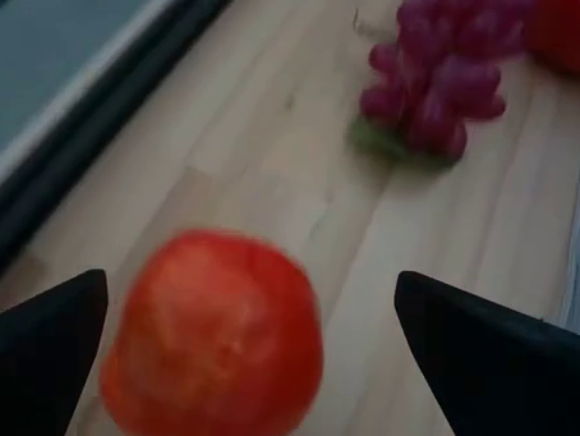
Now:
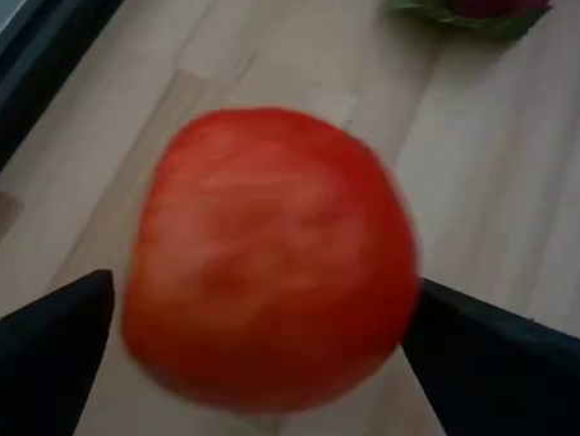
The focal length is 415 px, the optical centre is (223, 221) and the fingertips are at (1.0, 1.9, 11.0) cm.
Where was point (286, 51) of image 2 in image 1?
[274, 162]
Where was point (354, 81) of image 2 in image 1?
[325, 190]
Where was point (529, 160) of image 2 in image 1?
[454, 262]
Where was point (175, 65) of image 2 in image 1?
[185, 163]
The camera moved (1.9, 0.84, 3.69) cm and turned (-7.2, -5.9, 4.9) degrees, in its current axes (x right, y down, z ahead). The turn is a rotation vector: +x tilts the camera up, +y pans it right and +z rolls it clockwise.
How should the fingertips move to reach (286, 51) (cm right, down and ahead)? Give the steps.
Match in image 1: (274, 162)
Lens distortion: small
With the camera's turn undone = (274, 162) rotated by (7.2, 5.9, -4.9) degrees = (312, 100)
Disparity in y = 100 - 51 = 49 px
Pixels from centre = 100 - 221 = -121 px
Depth = (focal length · move down - pixels from centre · move ahead) / disparity = (415 · 0.84 - (-121) · 3.69) / 49 = (348.6 - (-446.49)) / 49 = 795.09 / 49 = 16.2 cm
Right of the camera = (x - centre x) · depth / focal length = (286 - 223) · 16.2 / 415 = 2.5 cm
Down from the camera = (y - centre y) · depth / focal length = (51 - 221) · 16.2 / 415 = -6.6 cm
Offset = (right, down, depth) - fingertips = (2.5, -6.6, 16.2) - (1.0, 1.9, 11.0) = (1.5, -8.5, 5.2) cm
Would the fingertips close on that exact spot? no
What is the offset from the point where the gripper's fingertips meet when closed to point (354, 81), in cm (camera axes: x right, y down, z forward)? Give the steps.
Match in image 1: (325, 190)
Lens distortion: small
With the camera's turn undone = (325, 190) rotated by (7.2, 5.9, -4.9) degrees = (369, 124)
Disparity in y = 124 - 81 = 43 px
Pixels from centre = 124 - 221 = -97 px
Depth = (focal length · move down - pixels from centre · move ahead) / disparity = (415 · 0.84 - (-97) · 3.69) / 43 = (348.6 - (-357.93)) / 43 = 706.53 / 43 = 16.4 cm
Right of the camera = (x - centre x) · depth / focal length = (354 - 223) · 16.4 / 415 = 5.2 cm
Down from the camera = (y - centre y) · depth / focal length = (81 - 221) · 16.4 / 415 = -5.5 cm
Offset = (right, down, depth) - fingertips = (5.2, -5.5, 16.4) - (1.0, 1.9, 11.0) = (4.2, -7.4, 5.4) cm
Would the fingertips close on that exact spot? no
